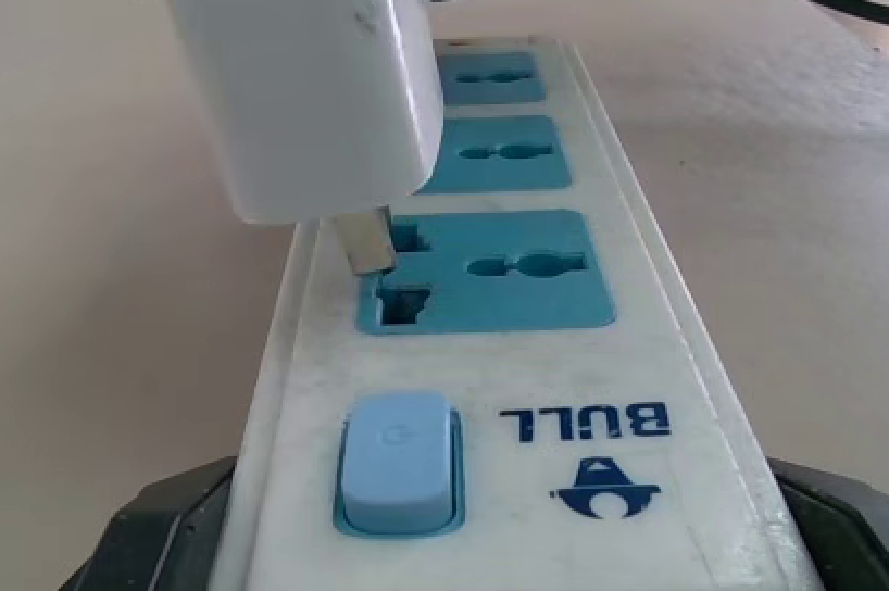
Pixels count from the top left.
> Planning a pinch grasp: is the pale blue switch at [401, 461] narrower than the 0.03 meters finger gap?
yes
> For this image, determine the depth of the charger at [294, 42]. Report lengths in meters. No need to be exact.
about 0.08 meters
